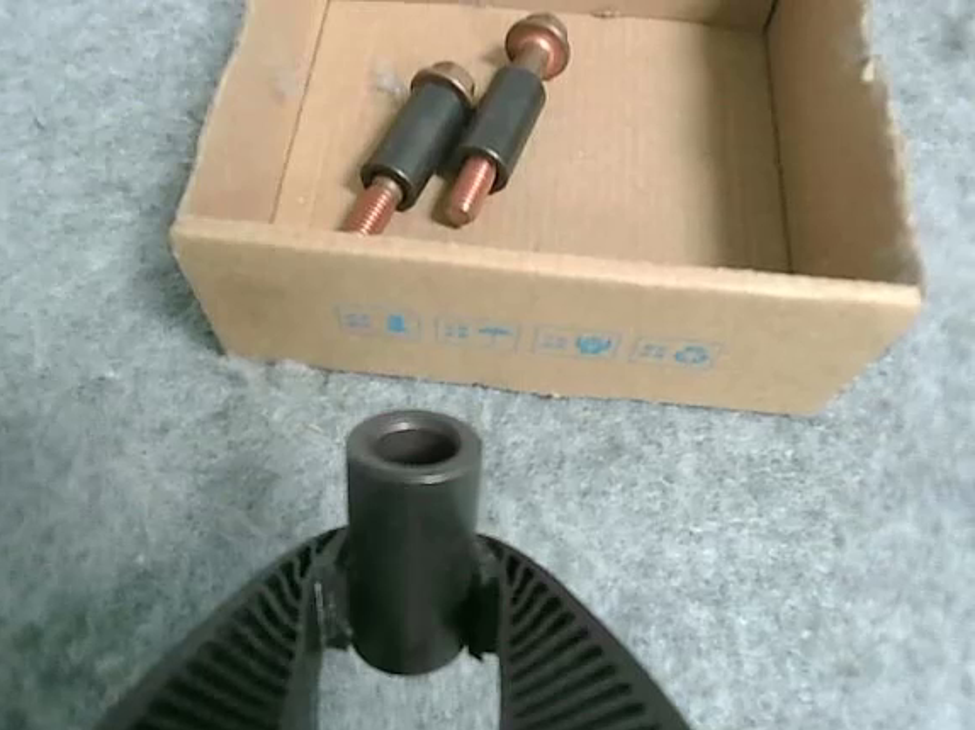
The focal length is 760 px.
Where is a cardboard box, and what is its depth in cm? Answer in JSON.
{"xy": [697, 241], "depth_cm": 21.6}
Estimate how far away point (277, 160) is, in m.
0.218
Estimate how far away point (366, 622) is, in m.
0.115
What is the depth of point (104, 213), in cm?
22.0
